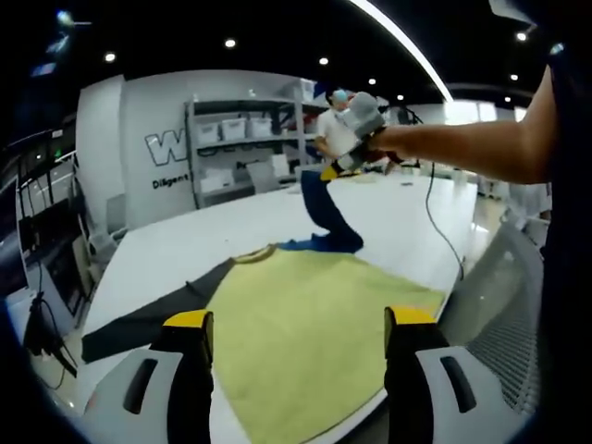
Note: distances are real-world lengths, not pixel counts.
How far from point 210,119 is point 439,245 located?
2915mm

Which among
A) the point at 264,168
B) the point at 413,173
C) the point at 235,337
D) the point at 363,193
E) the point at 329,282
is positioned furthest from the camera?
the point at 264,168

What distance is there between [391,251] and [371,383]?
0.349 m

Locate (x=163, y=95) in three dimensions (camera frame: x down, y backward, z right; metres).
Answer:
(-1.719, -1.779, -1.872)

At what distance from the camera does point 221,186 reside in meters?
2.144

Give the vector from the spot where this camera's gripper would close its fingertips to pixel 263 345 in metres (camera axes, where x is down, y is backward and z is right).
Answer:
(0.124, -0.110, -0.050)

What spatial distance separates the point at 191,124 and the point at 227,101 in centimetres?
55.6

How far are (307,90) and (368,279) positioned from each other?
313.6 cm

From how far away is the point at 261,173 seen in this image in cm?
221.5

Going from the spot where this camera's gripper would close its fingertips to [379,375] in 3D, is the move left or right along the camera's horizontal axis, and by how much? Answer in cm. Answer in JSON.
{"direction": "right", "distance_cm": 9.9}

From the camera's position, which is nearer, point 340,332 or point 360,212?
point 340,332

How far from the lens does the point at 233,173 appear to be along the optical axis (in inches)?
108.19

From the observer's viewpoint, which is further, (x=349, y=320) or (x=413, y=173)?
(x=413, y=173)

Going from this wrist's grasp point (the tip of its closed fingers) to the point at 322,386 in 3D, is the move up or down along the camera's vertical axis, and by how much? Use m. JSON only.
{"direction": "down", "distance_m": 0.143}

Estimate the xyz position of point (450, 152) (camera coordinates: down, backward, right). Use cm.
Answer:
(-10.8, -22.6, 23.3)

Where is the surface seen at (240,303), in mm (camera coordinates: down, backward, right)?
(147, -320, -106)

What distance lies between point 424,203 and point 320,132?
126.2cm

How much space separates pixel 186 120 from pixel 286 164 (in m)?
1.589

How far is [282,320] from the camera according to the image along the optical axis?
0.923 ft

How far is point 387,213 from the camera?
0.727 m

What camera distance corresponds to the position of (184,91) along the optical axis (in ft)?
6.417

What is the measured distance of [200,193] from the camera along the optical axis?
6.456 ft

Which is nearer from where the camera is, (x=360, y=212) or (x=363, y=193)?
(x=360, y=212)

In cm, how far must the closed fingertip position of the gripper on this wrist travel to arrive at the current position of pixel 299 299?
22.1

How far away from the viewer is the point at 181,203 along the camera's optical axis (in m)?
2.348

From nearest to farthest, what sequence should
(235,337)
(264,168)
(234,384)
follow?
(234,384) < (235,337) < (264,168)

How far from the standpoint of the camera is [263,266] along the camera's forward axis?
434 millimetres
